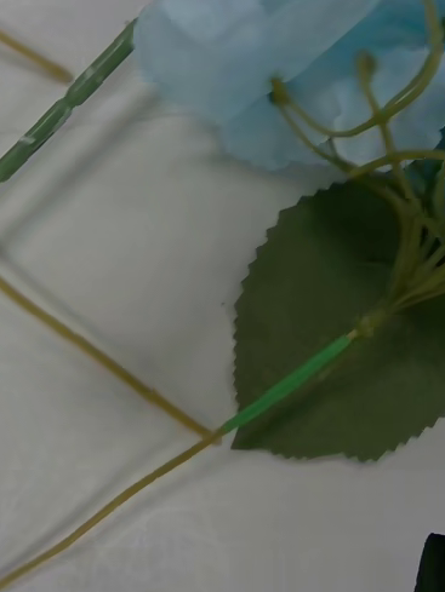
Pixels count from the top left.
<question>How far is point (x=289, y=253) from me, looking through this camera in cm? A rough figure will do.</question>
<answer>16 centimeters</answer>
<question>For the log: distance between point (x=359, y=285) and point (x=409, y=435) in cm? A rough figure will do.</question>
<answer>5 centimeters</answer>
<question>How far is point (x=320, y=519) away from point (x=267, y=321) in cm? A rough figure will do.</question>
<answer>7 centimeters</answer>
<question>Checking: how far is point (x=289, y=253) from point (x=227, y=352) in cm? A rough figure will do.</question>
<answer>4 centimeters</answer>
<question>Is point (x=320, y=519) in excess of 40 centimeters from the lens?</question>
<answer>no</answer>
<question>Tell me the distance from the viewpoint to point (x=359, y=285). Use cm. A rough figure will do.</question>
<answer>16 centimeters</answer>
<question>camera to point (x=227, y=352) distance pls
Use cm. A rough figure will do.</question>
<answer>16 centimeters</answer>
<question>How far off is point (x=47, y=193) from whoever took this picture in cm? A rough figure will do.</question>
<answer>16 centimeters</answer>
